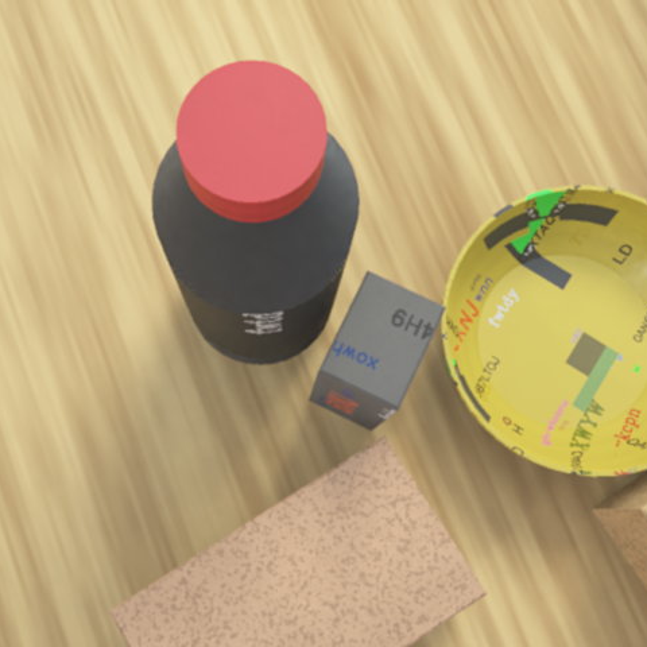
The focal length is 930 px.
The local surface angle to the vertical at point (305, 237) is 24°.
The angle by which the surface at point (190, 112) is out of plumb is 90°.
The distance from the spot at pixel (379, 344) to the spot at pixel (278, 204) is 7.5 cm.
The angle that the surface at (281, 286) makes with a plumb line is 24°.
